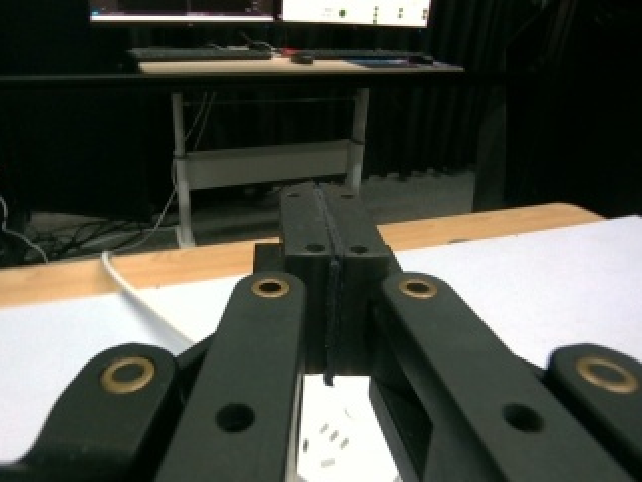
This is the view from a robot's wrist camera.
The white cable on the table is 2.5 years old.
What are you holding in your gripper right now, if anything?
I'm not clearly holding anything; my gripper's fingers look closed together.
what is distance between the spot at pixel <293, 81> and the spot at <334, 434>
~108.9 centimeters
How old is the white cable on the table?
2.5 years old.
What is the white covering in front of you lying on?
On the wooden table.
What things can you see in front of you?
I can see my black gripper, a wooden table with a white covering, a white cable, and a desk with two monitors and keyboards.
